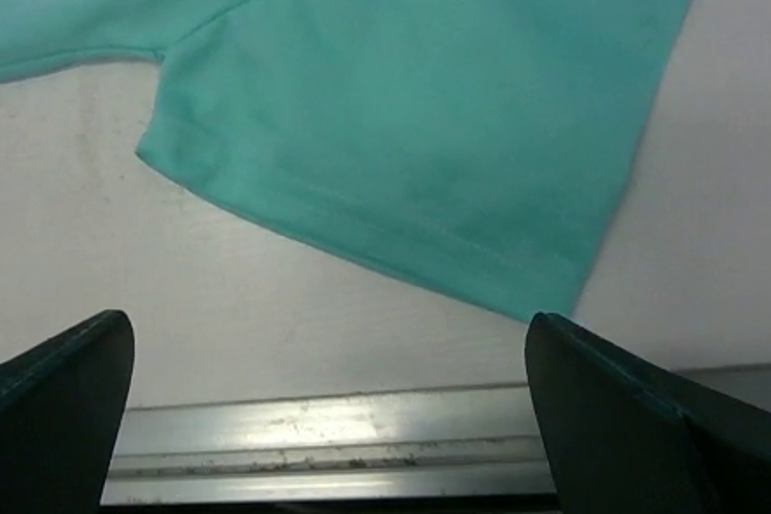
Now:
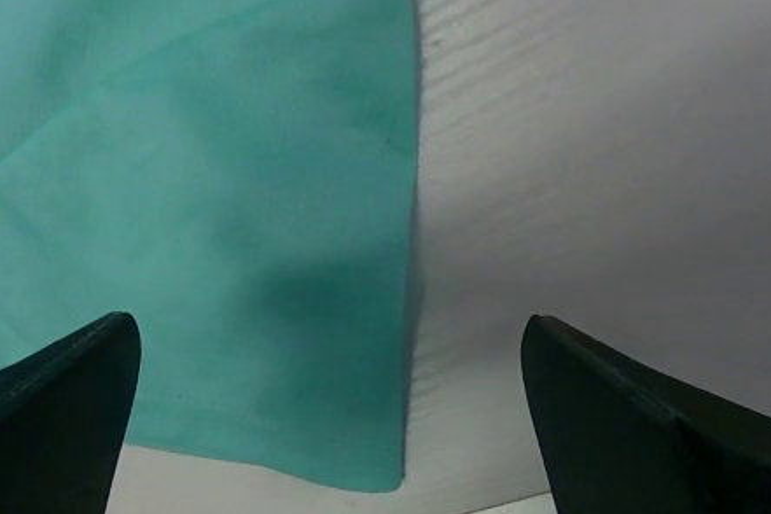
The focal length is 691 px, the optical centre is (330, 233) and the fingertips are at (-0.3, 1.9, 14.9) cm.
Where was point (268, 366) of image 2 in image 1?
[488, 195]
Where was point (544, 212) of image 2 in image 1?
[762, 128]
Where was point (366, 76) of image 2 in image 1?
out of view
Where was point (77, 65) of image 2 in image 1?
out of view
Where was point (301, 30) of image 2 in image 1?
out of view
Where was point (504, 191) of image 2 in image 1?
[732, 104]
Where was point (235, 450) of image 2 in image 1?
[417, 268]
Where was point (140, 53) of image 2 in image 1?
out of view
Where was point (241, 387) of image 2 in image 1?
[457, 207]
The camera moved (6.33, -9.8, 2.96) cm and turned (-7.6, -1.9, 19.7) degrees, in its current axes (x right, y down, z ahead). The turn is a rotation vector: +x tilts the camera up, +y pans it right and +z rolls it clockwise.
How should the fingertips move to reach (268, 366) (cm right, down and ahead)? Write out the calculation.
Same point in image 1: (488, 195)
Lens distortion: small
With the camera's turn undone = (488, 195) rotated by (7.6, 1.9, -19.7) degrees = (477, 46)
Disparity in y = 46 − 366 = -320 px
Pixels from centre = 46 − 233 = -187 px
Depth = (focal length × move down − pixels from centre × move ahead) / disparity = (691 × (-9.8) − (-187) × 2.96) / (-320) = (-6771.8 − (-553.52)) / (-320) = -6218.28 / (-320) = 19.4 cm
Right of the camera = (x − centre x) × depth / focal length = (268 − 330) × 19.4 / 691 = -1.7 cm
Down from the camera = (y − centre y) × depth / focal length = (366 − 233) × 19.4 / 691 = 3.7 cm
Offset = (right, down, depth) − fingertips = (-1.7, 3.7, 19.4) − (-0.3, 1.9, 14.9) = (-1.4, 1.8, 4.5) cm
Between the fingers? no
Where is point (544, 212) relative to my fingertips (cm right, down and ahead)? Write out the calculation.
Same point in image 1: (762, 128)
Lens distortion: small
With the camera's turn undone = (762, 128) rotated by (7.6, 1.9, -19.7) degrees = (733, -125)
Disparity in y = -125 − 212 = -337 px
Pixels from centre = -125 − 233 = -358 px
Depth = (focal length × move down − pixels from centre × move ahead) / disparity = (691 × (-9.8) − (-358) × 2.96) / (-337) = (-6771.8 − (-1059.68)) / (-337) = -5712.12 / (-337) = 16.9 cm
Right of the camera = (x − centre x) × depth / focal length = (544 − 330) × 16.9 / 691 = 5.2 cm
Down from the camera = (y − centre y) × depth / focal length = (212 − 233) × 16.9 / 691 = -0.5 cm
Offset = (right, down, depth) − fingertips = (5.2, -0.5, 16.9) − (-0.3, 1.9, 14.9) = (5.5, -2.4, 2.0) cm
Between the fingers? no
